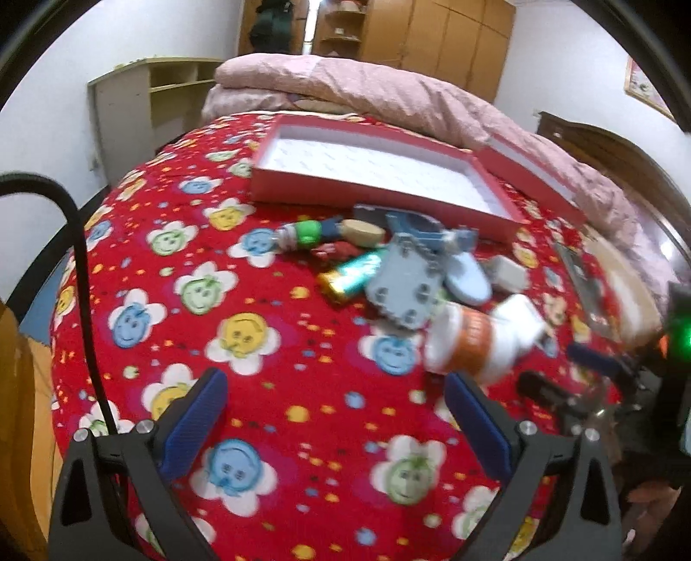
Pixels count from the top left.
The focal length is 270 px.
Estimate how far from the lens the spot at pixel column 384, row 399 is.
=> 133 millimetres.
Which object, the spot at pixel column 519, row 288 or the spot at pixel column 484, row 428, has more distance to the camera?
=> The spot at pixel column 519, row 288.
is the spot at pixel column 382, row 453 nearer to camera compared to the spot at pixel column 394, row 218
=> Yep.
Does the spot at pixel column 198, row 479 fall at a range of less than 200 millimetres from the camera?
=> Yep.
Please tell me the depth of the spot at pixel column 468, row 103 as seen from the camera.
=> 649 millimetres.
